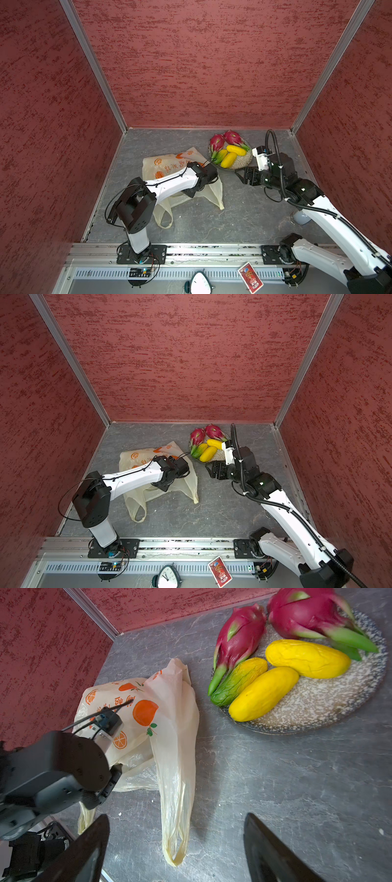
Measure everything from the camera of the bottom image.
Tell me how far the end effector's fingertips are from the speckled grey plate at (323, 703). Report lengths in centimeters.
32.2 cm
